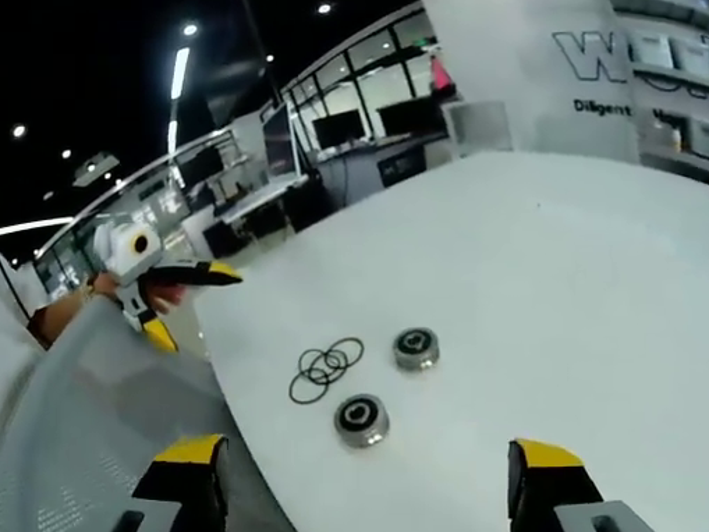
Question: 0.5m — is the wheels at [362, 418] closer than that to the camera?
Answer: Yes.

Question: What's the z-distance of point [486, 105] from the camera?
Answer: It's about 1.47m away.

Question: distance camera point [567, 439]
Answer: Close to 0.14m.

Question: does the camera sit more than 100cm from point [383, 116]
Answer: Yes.

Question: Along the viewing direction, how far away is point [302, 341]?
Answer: The depth is 0.33m.

